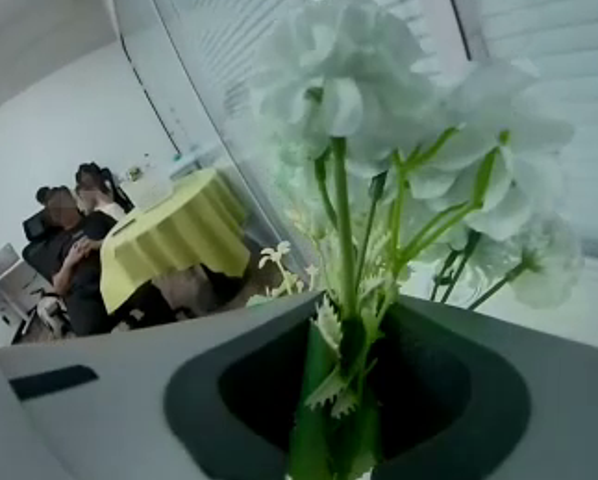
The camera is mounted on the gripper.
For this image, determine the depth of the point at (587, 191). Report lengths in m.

0.192 meters.

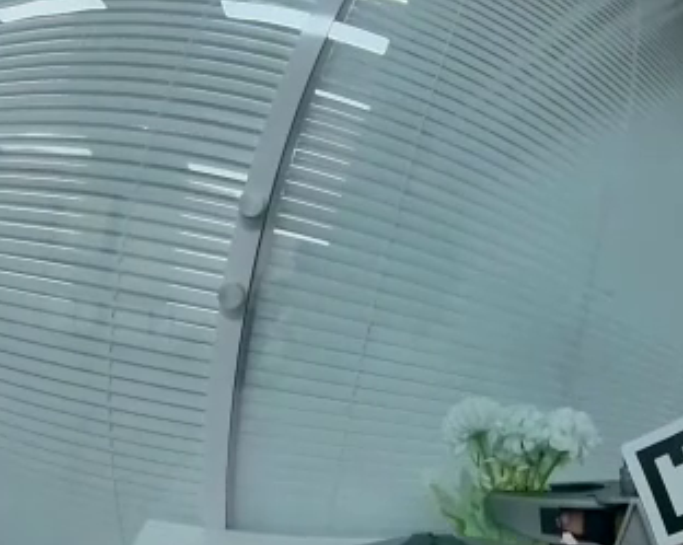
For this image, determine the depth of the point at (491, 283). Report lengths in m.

0.456 meters.

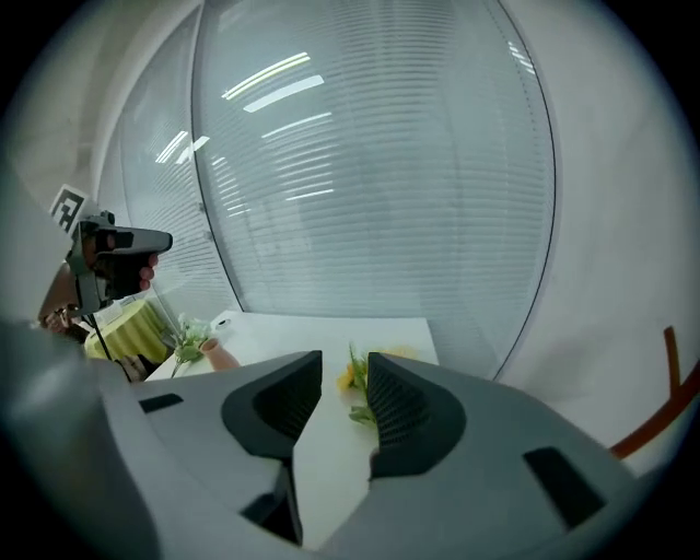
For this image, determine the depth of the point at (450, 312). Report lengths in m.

0.462 meters.

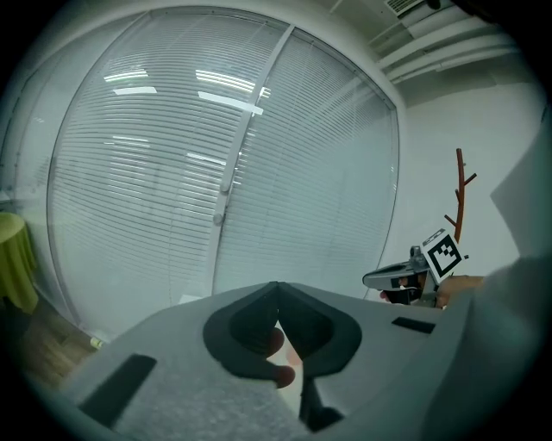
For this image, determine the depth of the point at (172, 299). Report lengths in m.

0.406 meters.

